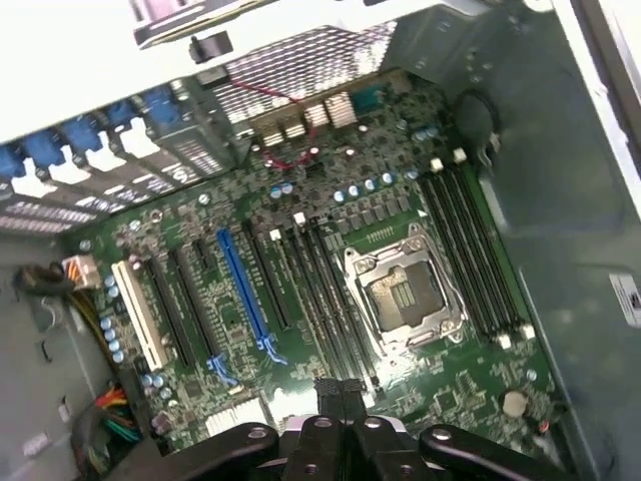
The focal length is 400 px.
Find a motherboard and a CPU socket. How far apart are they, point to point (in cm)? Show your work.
Motherboard: pixel (344, 256), depth ≈ 31.7 cm
CPU socket: pixel (404, 291), depth ≈ 31.7 cm
Gap in the image plane ≈ 5.6 cm
Depth gap = 31.7 - 31.7 = 0.0 cm
Distance = sqrt(gap in the image plane^2 + depth gap^2) = sqrt(5.6^2 + 0.0^2) = 5.6 cm
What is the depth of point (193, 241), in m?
0.306
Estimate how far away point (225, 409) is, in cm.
31.0
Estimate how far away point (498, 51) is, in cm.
23.5
